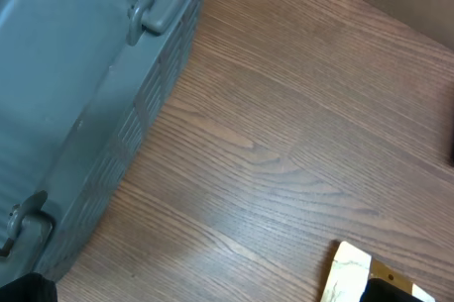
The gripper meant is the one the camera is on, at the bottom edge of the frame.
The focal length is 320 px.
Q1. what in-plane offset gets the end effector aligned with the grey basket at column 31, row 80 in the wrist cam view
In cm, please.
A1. 21.6 cm left, then 0.7 cm up

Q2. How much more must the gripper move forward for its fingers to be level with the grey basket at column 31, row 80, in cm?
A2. 33.7 cm

